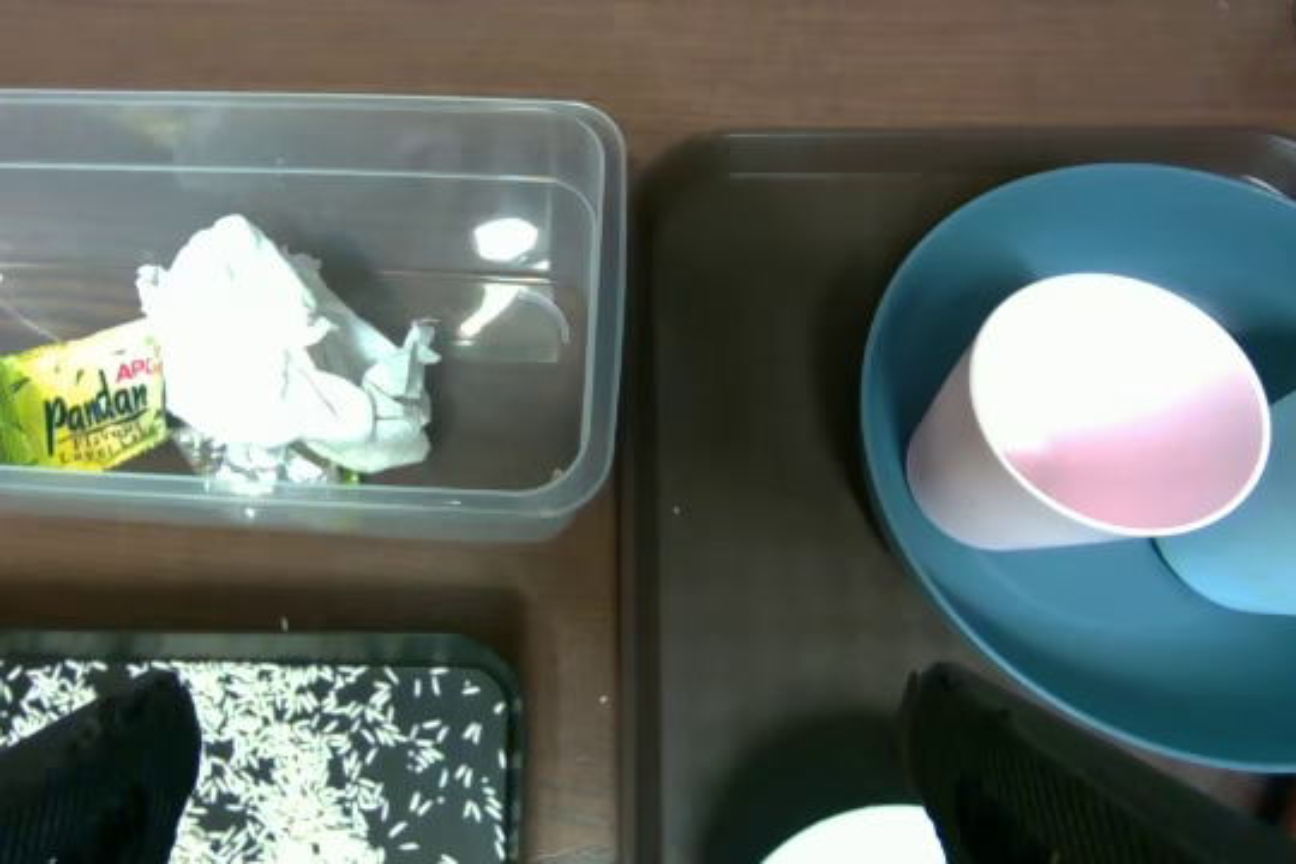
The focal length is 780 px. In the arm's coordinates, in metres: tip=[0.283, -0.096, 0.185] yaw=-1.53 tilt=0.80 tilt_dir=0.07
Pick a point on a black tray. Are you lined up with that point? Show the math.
Black tray: at (781, 622)
Spot straight below the gripper: (555, 709)
Error right in the picture ≈ 0.081 m
Error up in the picture ≈ 0.030 m
Picture right, in the arm's axes = (cos(yaw), sin(yaw)) = (cos(-1.53), sin(-1.53)) = (0.041, -0.999)
Picture up, in the arm's axes = (-sin(yaw), cos(yaw)) = (0.999, 0.041)
Move = error right * picture right + error up * picture up = 0.081 * (0.041, -0.999) + 0.030 * (0.999, 0.041) = (0.033, -0.080) m
Target = tip + move = (0.283, -0.096) + (0.033, -0.080) = (0.316, -0.176) m
Length of the move = sqrt(0.033^2 + (-0.080)^2) = 0.087 m
Lined up (within 0.02 m)? 0.087 >= 0.02, so no
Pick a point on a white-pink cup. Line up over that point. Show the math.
White-pink cup: at (1090, 442)
Spot straight below the gripper: (555, 709)
Error right in the picture ≈ 0.181 m
Error up in the picture ≈ 0.085 m
Picture right, in the arm's axes = (cos(yaw), sin(yaw)) = (cos(-1.53), sin(-1.53)) = (0.041, -0.999)
Picture up, in the arm's axes = (-sin(yaw), cos(yaw)) = (0.999, 0.041)
Move = error right * picture right + error up * picture up = 0.181 * (0.041, -0.999) + 0.085 * (0.999, 0.041) = (0.092, -0.177) m
Target = tip + move = (0.283, -0.096) + (0.092, -0.177) = (0.375, -0.273) m
Length of the move = sqrt(0.092^2 + (-0.177)^2) = 0.199 m
Lined up to begin with (within 0.02 m)? 0.199 >= 0.02, so no
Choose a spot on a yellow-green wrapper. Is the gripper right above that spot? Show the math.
Yellow-green wrapper: at (75, 392)
Spot straight below the gripper: (555, 709)
Error right in the picture ≈ -0.190 m
Error up in the picture ≈ 0.117 m
Picture right, in the arm's axes = (cos(yaw), sin(yaw)) = (cos(-1.53), sin(-1.53)) = (0.041, -0.999)
Picture up, in the arm's axes = (-sin(yaw), cos(yaw)) = (0.999, 0.041)
Move = error right * picture right + error up * picture up = -0.190 * (0.041, -0.999) + 0.117 * (0.999, 0.041) = (0.109, 0.195) m
Target = tip + move = (0.283, -0.096) + (0.109, 0.195) = (0.392, 0.099) m
Length of the move = sqrt(0.109^2 + 0.195^2) = 0.223 m
Lined up (within 0.02 m)? 0.223 >= 0.02, so no
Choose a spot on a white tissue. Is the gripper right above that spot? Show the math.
White tissue: at (284, 373)
Spot straight below the gripper: (555, 709)
Error right in the picture ≈ -0.087 m
Error up in the picture ≈ 0.102 m
Picture right, in the arm's axes = (cos(yaw), sin(yaw)) = (cos(-1.53), sin(-1.53)) = (0.041, -0.999)
Picture up, in the arm's axes = (-sin(yaw), cos(yaw)) = (0.999, 0.041)
Move = error right * picture right + error up * picture up = -0.087 * (0.041, -0.999) + 0.102 * (0.999, 0.041) = (0.098, 0.091) m
Target = tip + move = (0.283, -0.096) + (0.098, 0.091) = (0.381, -0.005) m
Length of the move = sqrt(0.098^2 + 0.091^2) = 0.134 m
Lined up (within 0.02 m)? 0.134 >= 0.02, so no
